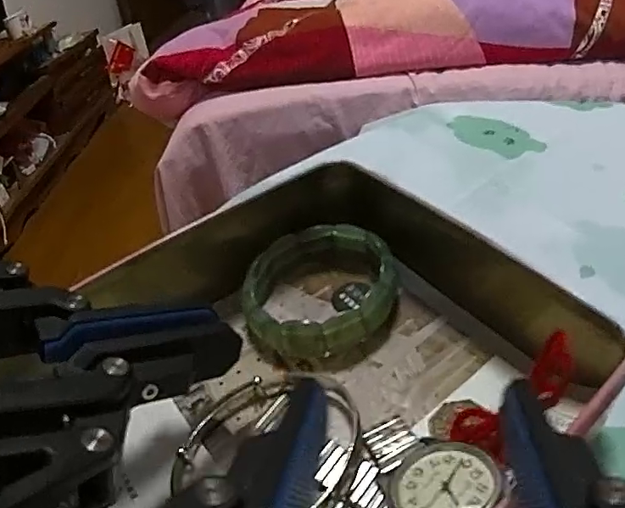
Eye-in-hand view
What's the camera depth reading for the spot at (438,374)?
~18.5 centimeters.
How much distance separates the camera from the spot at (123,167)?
~178.6 centimeters.
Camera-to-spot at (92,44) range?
~200.3 centimeters.
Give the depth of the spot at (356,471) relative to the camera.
~15.9 centimeters.
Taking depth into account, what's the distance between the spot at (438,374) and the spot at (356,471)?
~4.9 centimeters.
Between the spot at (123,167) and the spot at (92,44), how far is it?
~69.6 centimeters.
